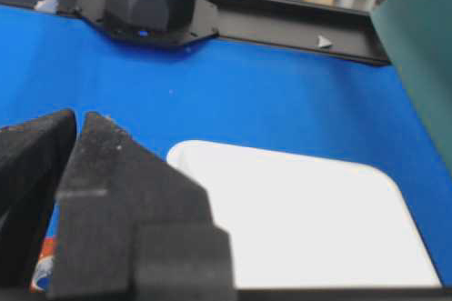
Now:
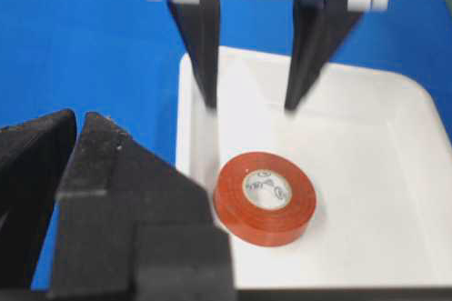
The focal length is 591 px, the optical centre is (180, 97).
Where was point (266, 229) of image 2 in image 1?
out of view
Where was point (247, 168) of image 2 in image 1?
hidden
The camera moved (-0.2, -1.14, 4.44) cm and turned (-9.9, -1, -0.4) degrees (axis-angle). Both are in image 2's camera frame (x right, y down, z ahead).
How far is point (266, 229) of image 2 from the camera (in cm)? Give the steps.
Match in image 1: out of view, so can't triangulate
Estimated depth: about 36.0 cm
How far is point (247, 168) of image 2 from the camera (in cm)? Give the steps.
Match in image 1: hidden, so can't triangulate
Estimated depth: about 38.9 cm
